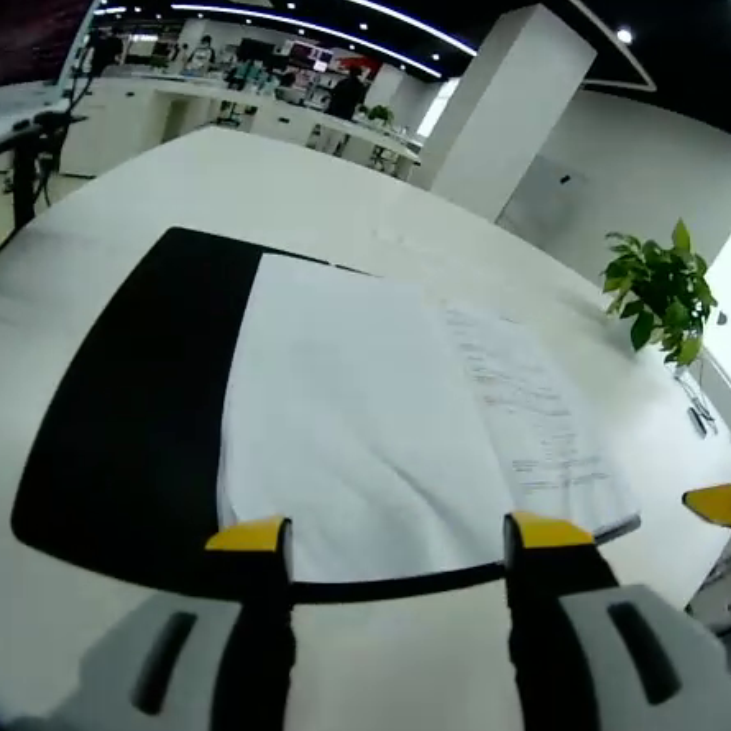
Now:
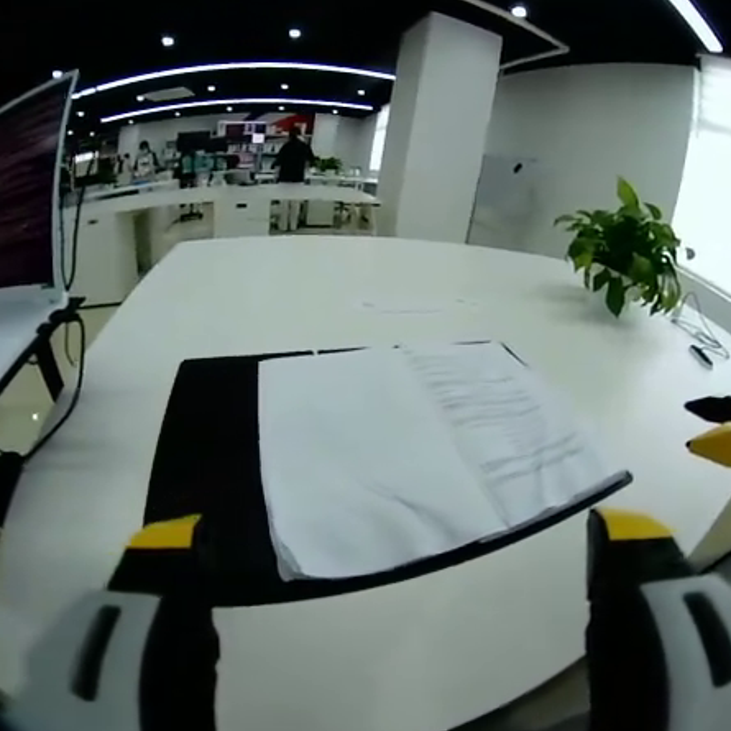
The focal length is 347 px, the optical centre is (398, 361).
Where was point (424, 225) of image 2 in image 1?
[455, 200]
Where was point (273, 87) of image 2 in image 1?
[352, 24]
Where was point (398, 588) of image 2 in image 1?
[388, 610]
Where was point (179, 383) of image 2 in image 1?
[158, 250]
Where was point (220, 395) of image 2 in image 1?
[204, 277]
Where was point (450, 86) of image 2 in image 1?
[530, 79]
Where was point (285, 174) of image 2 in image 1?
[333, 109]
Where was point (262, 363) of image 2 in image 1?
[266, 257]
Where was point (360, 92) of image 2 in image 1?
[435, 57]
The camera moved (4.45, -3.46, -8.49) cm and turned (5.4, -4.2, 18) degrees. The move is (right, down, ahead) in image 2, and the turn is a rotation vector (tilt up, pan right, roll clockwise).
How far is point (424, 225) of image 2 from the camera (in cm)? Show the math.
In image 1: (455, 200)
Lens distortion: too large to triangulate
Depth by eye ≈ 286.4 cm
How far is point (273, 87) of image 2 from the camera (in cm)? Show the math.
In image 1: (352, 24)
Lens distortion: too large to triangulate
Depth by eye ≈ 459.7 cm
